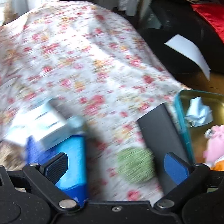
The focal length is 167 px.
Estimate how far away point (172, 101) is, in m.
0.401
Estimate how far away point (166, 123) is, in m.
0.279
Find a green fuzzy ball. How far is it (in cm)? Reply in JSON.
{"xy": [135, 167], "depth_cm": 23.9}
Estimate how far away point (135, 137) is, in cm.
31.6
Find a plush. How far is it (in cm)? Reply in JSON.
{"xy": [219, 145], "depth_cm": 30.6}
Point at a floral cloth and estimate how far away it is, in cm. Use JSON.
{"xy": [62, 55], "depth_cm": 40.3}
